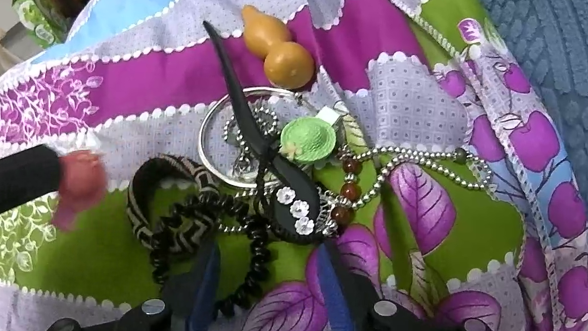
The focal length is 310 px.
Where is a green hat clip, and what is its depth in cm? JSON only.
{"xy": [308, 138], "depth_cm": 14.0}
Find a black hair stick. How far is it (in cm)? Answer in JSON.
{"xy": [247, 120], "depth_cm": 15.0}
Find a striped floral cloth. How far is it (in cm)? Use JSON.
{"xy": [368, 70], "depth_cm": 14.9}
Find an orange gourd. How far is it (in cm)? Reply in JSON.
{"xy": [279, 52], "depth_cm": 16.0}
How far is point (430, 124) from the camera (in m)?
0.13
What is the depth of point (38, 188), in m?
0.09
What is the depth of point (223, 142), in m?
0.16
